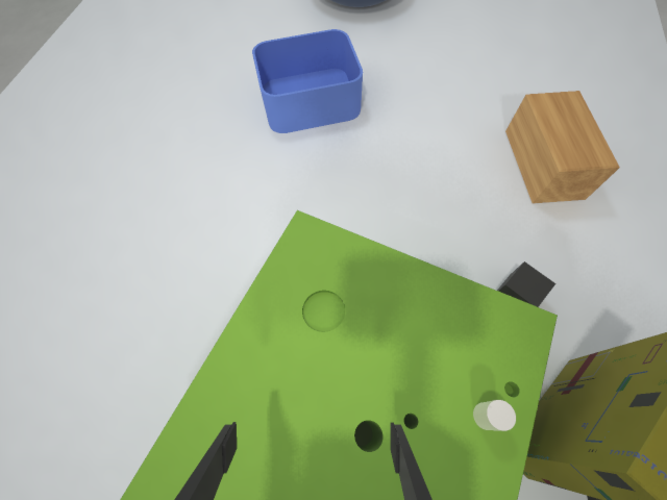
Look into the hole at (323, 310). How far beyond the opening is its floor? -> Approx. 0.3 cm
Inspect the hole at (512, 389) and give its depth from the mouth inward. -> Approx. 0.8 cm
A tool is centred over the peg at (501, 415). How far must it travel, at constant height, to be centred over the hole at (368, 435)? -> Approx. 6.4 cm
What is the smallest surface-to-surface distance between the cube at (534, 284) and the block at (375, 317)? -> Approx. 2.3 cm
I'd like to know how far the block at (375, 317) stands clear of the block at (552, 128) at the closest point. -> Approx. 13.4 cm
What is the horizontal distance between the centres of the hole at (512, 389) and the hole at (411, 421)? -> Approx. 5.9 cm
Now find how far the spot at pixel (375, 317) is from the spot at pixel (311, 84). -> Approx. 30.1 cm
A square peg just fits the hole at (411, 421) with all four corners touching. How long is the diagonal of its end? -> Approx. 0.8 cm
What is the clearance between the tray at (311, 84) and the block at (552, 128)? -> Approx. 15.2 cm
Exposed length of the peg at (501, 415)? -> Approx. 2.1 cm
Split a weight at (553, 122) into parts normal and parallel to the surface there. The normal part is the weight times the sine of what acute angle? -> Approx. 90°
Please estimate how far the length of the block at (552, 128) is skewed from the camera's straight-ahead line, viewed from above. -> Approx. 1°
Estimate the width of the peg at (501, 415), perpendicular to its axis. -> Approx. 1.4 cm
